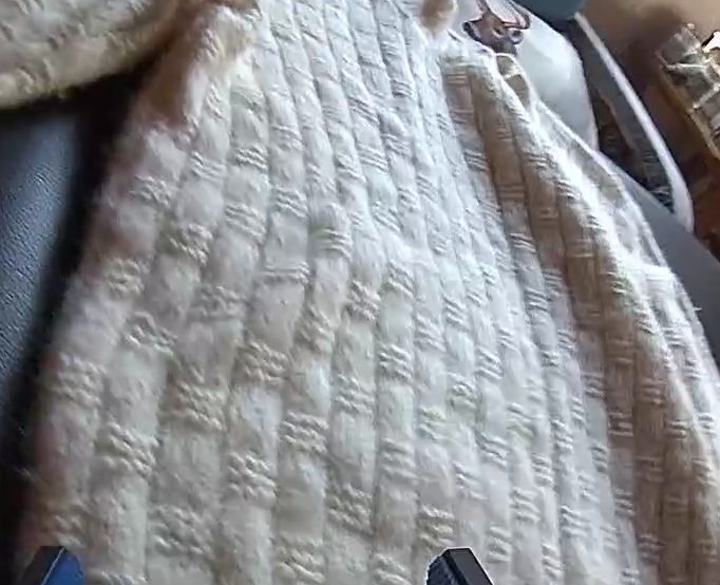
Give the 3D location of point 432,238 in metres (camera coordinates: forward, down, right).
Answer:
(0.274, -0.023, 0.031)

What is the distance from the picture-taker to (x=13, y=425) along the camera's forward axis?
5.49 inches

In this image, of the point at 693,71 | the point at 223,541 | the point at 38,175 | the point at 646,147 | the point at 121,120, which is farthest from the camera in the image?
the point at 693,71

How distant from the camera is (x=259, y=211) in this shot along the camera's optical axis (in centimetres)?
21.7

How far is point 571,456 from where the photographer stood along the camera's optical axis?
26.0 centimetres

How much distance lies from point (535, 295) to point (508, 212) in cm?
5.2

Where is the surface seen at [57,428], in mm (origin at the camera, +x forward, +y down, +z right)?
(142, 32, -73)

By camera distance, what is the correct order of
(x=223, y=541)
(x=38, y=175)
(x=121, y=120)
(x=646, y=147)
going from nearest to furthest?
(x=223, y=541)
(x=38, y=175)
(x=121, y=120)
(x=646, y=147)

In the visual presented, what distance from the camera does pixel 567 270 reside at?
0.333 metres

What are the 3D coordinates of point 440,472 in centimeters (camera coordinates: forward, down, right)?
(20.5, 5.8, 2.7)

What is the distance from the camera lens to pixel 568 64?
3.146ft

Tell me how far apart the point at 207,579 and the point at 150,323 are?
7.2 cm

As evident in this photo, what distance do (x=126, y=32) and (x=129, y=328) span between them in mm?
129

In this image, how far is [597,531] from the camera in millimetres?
246

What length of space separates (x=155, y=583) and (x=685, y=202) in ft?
2.983

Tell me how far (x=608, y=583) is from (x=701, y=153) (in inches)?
48.44

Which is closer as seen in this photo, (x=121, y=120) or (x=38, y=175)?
(x=38, y=175)

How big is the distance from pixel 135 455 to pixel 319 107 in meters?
0.178

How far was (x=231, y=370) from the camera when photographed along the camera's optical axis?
180mm

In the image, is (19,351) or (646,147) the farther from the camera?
(646,147)

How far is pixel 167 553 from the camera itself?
5.53 inches

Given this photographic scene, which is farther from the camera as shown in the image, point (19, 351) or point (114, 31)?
point (114, 31)

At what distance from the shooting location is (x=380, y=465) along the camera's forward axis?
19.2 cm
